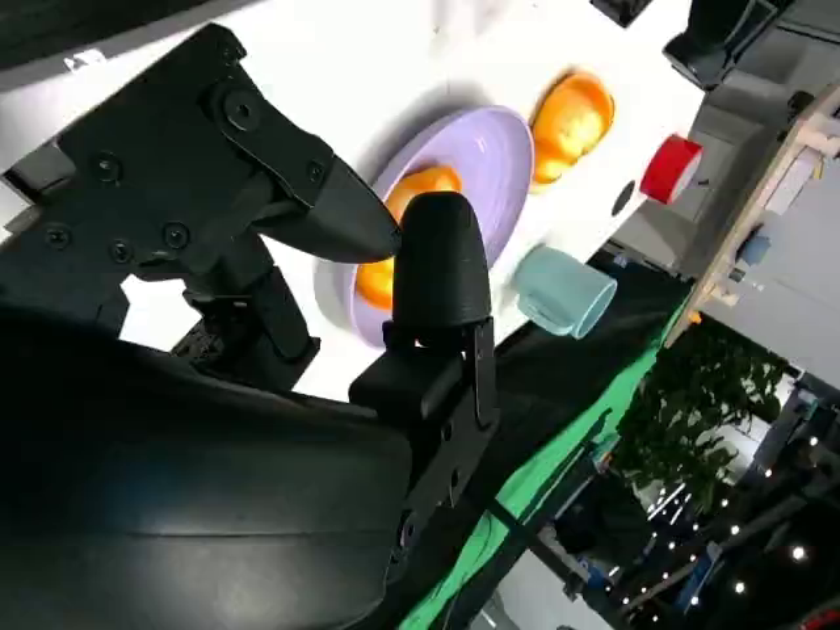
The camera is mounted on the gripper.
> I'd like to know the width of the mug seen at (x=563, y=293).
approximately 4.5 in
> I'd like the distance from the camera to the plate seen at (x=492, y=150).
approximately 15.1 in
